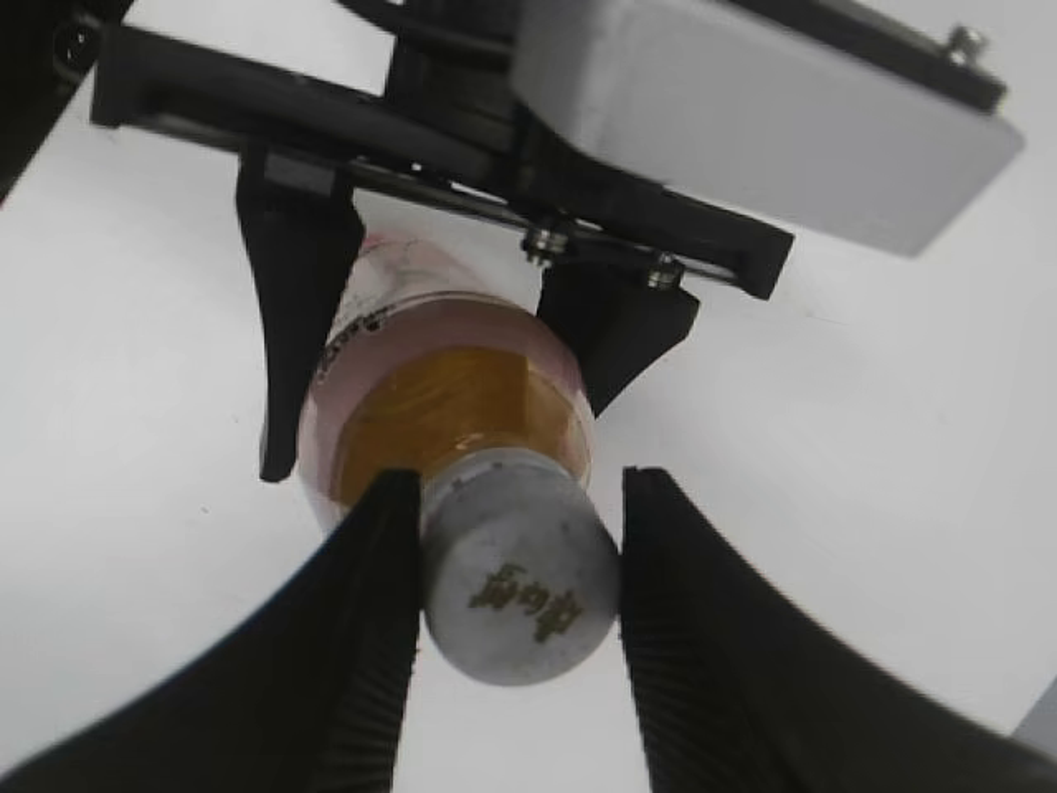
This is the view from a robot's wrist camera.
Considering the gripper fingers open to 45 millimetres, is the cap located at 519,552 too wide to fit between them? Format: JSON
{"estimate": false}
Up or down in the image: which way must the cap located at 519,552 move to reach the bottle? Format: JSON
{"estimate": "up"}
